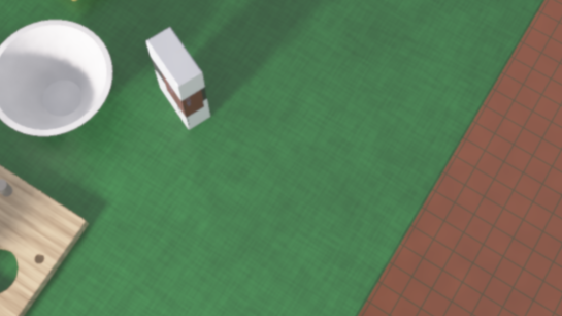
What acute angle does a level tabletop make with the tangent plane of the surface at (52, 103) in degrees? 0
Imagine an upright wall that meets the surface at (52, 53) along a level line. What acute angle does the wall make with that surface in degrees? 32
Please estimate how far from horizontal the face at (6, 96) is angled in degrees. 60
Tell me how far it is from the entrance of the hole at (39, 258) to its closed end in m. 0.005
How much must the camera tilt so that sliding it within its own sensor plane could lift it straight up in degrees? 72
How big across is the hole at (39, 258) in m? 0.007
